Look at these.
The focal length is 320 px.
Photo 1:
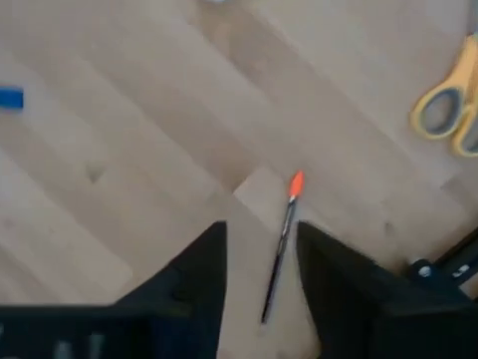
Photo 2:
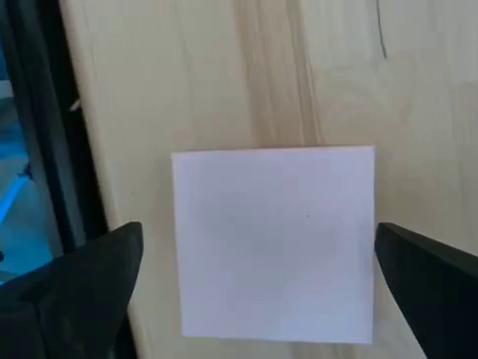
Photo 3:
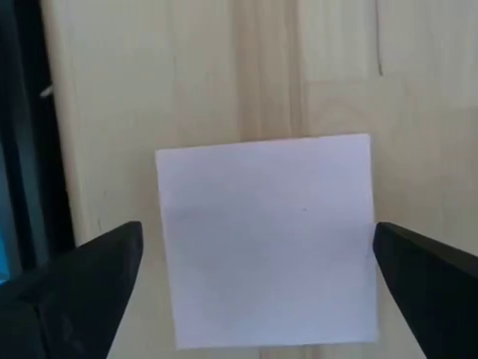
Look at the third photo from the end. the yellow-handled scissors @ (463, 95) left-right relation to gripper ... Right
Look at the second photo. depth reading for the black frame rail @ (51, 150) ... 133 mm
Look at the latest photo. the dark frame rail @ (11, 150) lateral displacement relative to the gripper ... 93 mm left
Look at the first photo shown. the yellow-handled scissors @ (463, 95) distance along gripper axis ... 191 mm
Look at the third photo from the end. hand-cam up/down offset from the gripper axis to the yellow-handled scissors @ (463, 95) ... 27 mm up
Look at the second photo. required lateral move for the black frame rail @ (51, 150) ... Left
